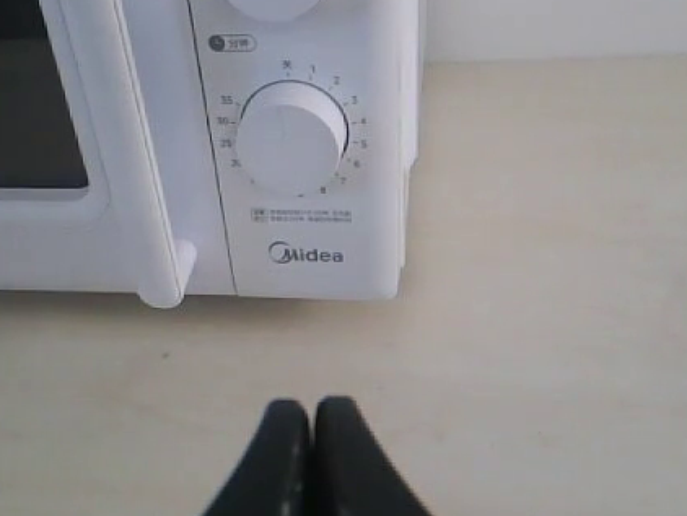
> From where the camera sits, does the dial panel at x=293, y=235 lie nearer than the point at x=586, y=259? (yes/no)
Yes.
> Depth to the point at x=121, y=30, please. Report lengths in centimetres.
28.5cm.
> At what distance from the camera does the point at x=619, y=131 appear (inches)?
21.7in.
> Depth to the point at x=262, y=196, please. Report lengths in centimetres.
35.7cm.
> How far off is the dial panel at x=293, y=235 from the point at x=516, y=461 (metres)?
0.136m.
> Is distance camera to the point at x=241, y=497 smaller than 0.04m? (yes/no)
No.
